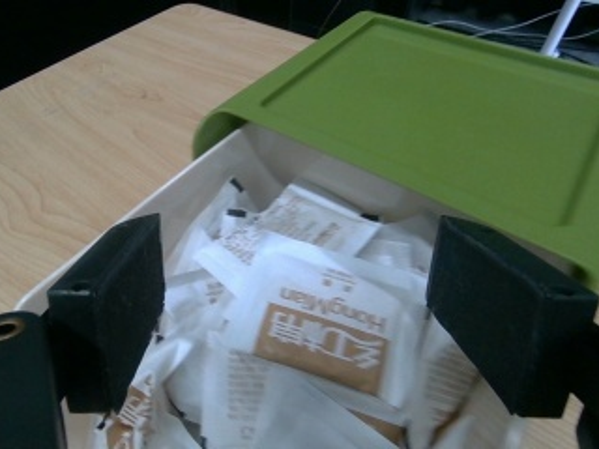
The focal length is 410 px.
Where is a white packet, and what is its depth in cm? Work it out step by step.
Position in the image: (330, 305)
Opposite edges: (245, 283), (416, 345)
Size in the image = √((416 - 245)² + (345 - 283)²) = 182 px
Real size ≈ 6.4 cm
Depth = focal length × real size / size in the image = 410 × 6.4 / 182 = 14.4 cm
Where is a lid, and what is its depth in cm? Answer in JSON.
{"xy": [495, 126], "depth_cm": 16.0}
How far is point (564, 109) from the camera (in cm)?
16.7
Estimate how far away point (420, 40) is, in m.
0.212
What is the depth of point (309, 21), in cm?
151.4
